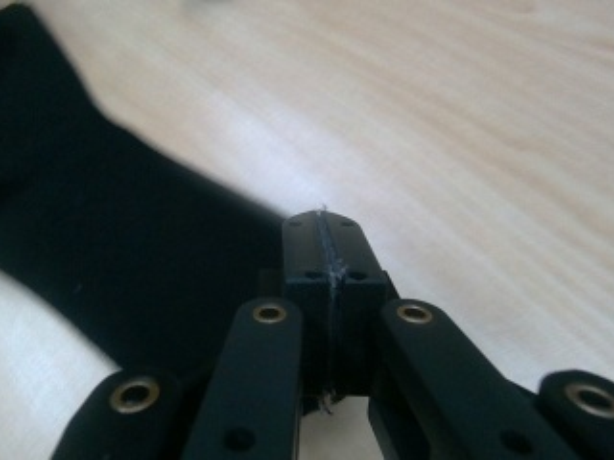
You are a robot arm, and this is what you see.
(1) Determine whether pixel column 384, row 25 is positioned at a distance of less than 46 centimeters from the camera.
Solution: yes
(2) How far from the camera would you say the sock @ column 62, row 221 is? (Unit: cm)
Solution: 15.9 centimeters
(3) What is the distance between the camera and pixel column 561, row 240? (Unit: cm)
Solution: 17.3 centimeters
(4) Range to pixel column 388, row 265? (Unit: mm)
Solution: 164 millimeters
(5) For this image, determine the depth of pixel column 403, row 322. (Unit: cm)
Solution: 7.2 centimeters
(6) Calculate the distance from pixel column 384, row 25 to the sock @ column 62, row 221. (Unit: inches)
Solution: 7.6 inches
